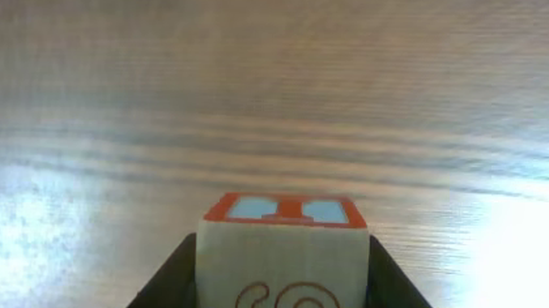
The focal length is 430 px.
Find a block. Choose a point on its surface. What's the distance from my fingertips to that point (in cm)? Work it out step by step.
Where the fingertips would meet: at (277, 257), depth ≈ 9.5 cm
Block: at (284, 242), depth ≈ 7.1 cm
Ahead = object depth - fingertip depth = 7.1 - 9.5 = -2.4 cm
Right of the fingertips ≈ 0.1 cm
Down from the fingertips ≈ -1.1 cm
Distance = √(ahead² + right² + down²) = √((-2.4)² + 0.1² + (-1.1)²) = 2.6 cm
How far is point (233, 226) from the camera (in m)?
0.072
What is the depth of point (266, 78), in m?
0.194
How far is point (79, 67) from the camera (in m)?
0.208
